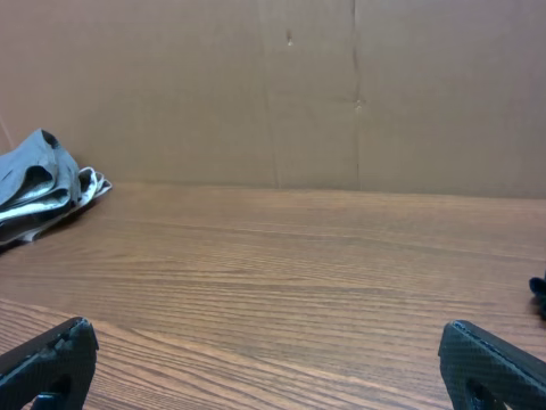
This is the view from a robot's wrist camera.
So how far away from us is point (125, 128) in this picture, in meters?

0.743

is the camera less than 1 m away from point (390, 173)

Yep.

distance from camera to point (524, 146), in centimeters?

53.8

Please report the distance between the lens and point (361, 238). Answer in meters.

0.496

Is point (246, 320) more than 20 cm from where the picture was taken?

Yep.

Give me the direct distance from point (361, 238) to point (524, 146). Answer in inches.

11.2

